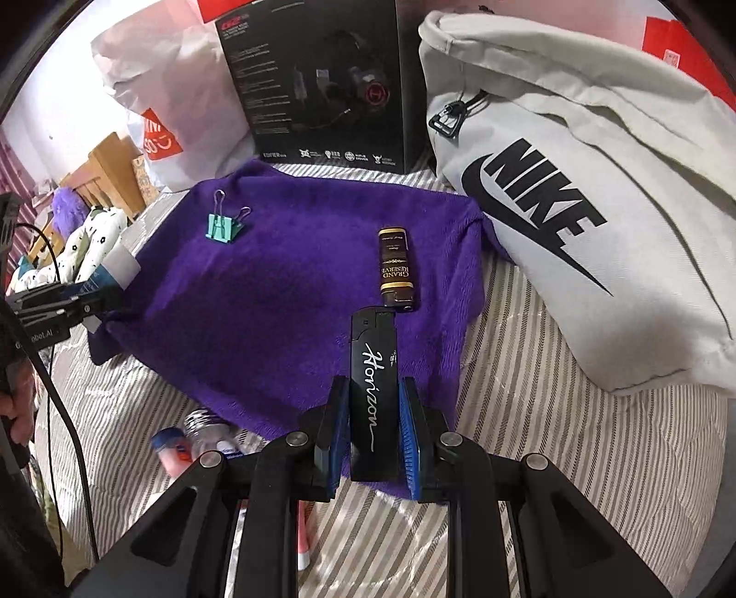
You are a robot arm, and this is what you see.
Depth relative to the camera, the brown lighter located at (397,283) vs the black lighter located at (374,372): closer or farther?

farther

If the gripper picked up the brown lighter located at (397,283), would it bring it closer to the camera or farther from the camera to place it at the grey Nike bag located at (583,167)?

closer

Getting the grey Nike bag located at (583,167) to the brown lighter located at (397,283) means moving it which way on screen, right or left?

left

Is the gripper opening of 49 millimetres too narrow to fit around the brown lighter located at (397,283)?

no

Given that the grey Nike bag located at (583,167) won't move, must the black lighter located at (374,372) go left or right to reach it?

right

